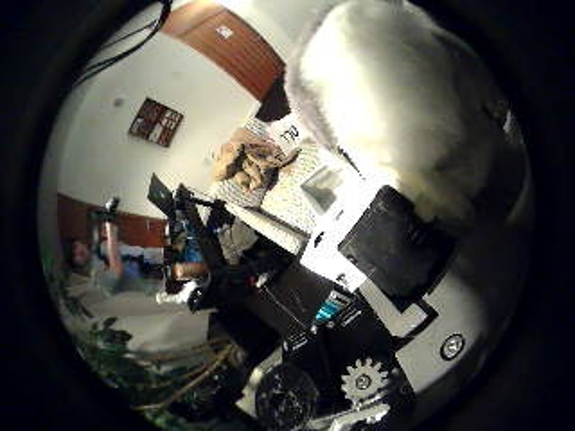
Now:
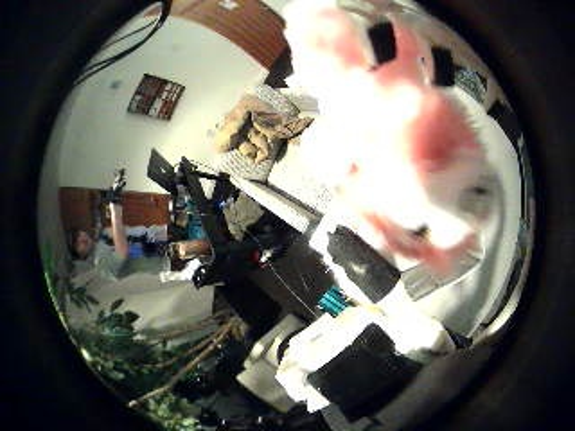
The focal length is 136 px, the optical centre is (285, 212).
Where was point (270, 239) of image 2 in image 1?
[265, 263]
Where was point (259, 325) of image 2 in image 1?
[257, 354]
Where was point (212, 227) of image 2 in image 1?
[208, 251]
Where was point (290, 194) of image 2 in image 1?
[282, 220]
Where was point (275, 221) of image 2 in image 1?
[269, 246]
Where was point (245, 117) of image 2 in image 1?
[239, 149]
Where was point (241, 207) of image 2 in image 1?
[236, 233]
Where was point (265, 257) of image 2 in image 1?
[260, 282]
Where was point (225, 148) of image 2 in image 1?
[221, 176]
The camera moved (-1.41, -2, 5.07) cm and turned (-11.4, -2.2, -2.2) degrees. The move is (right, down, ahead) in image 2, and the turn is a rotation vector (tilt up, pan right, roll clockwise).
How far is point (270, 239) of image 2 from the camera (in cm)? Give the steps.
Same point in image 1: (265, 263)
Lens distortion: small
With the camera's turn undone = (265, 263) rotated by (11.4, 2.2, 2.2) degrees = (270, 233)
Shift in y = 233 − 239 = -6 px, too small to triangulate
Estimated depth ≈ 95.2 cm
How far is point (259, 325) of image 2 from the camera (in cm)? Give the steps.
Same point in image 1: (257, 354)
Lens distortion: too large to triangulate
Estimated depth ≈ 109.8 cm
